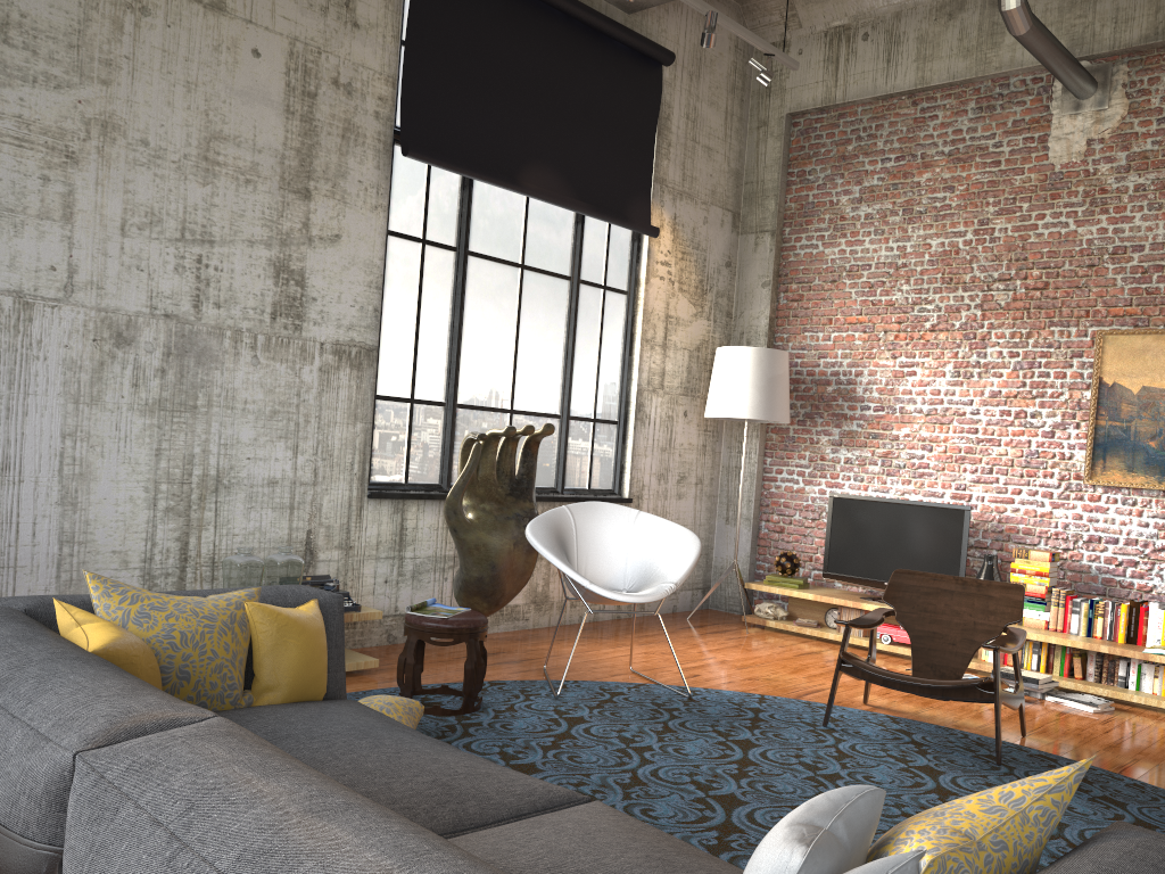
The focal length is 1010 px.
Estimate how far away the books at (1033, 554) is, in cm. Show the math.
Edges: (1012, 552), (1060, 557)
Physical size: about 33.5 cm
Size in the image = sqrt((1060 - 1012)^2 + (557 - 552)^2) = 48 px
Depth = focal length * physical size / size in the image = 1010 * 33.5 / 48 = 704.9 cm
